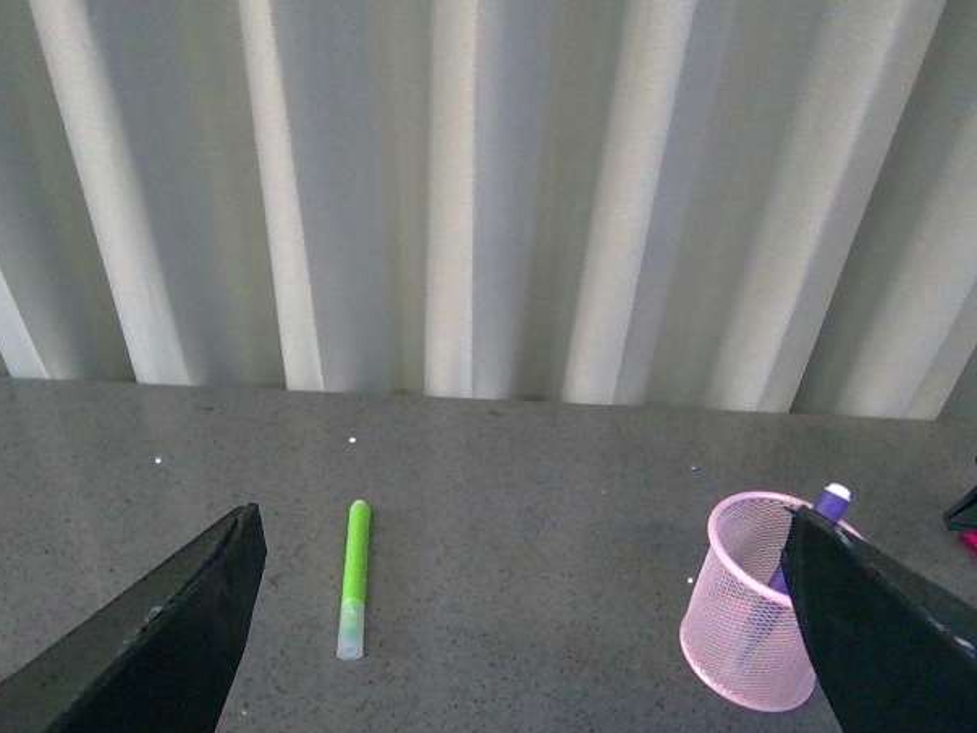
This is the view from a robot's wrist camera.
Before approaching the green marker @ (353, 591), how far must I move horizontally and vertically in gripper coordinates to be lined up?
8.0cm to the left / 26.1cm down

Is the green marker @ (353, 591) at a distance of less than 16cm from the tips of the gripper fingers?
nope

